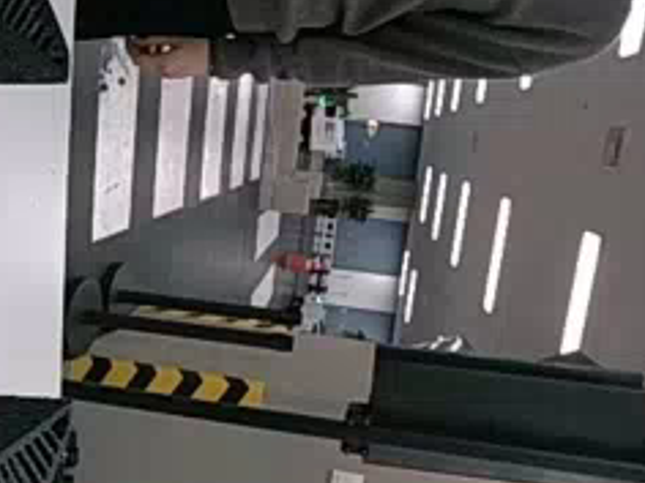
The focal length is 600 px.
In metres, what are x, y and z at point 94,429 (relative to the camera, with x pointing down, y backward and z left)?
(0.774, -2.383, 0.936)

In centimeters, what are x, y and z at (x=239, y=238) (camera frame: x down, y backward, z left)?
(-2.7, -572.6, 81.4)

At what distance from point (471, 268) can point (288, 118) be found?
298.0 cm

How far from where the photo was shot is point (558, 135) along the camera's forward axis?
505.4cm

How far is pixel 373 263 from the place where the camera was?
14146 millimetres

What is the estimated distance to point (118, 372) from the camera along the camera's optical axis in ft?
7.746

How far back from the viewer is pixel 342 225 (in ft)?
46.122

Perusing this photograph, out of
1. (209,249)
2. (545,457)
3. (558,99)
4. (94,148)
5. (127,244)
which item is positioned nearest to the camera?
(545,457)

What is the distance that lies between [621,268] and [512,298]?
6.978ft

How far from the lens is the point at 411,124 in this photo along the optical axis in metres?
13.822

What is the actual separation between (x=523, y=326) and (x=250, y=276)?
294.3 centimetres

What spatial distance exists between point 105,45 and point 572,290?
3521 millimetres

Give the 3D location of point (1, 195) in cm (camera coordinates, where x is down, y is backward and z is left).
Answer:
(-4.1, -50.6, 28.3)

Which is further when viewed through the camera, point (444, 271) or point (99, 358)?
point (444, 271)

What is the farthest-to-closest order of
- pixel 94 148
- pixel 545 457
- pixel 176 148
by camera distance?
pixel 176 148 → pixel 94 148 → pixel 545 457

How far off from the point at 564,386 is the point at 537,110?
4667 mm

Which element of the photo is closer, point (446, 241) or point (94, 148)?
point (94, 148)

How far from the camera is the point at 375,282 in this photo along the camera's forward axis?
14204 millimetres

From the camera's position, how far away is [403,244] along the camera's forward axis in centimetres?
1406.7

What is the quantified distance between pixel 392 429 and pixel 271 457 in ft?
3.325

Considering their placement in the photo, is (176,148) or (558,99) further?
(558,99)

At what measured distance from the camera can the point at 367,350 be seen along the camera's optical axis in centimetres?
293.5

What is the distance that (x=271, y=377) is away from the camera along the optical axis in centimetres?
244.4
